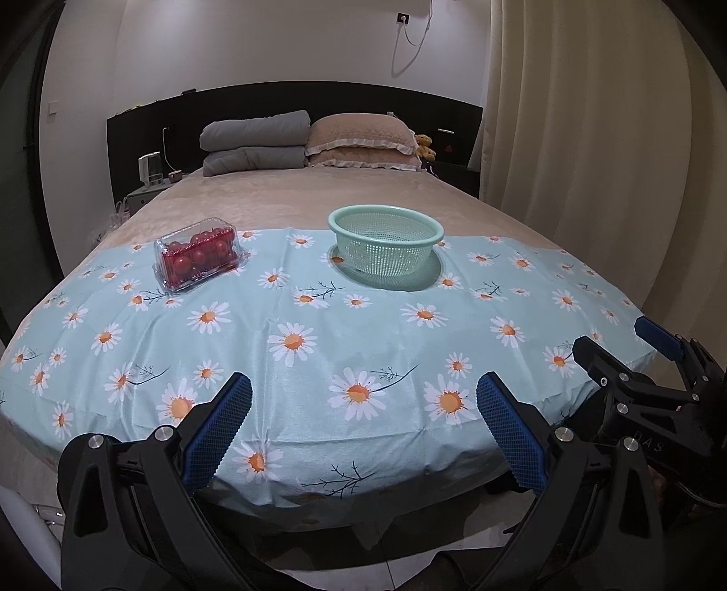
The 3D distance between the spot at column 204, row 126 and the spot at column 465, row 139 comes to 197.9 centimetres.
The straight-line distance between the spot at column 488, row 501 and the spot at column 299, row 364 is 66.4 centimetres.
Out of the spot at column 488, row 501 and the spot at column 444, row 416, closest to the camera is the spot at column 444, row 416.
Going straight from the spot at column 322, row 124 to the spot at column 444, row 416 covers 170.3 centimetres.
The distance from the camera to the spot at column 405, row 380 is 30.1 centimetres.
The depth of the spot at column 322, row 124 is 146.3 centimetres.
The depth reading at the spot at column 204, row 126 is 145.7 centimetres.
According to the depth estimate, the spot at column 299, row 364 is 30.2 centimetres from the camera.
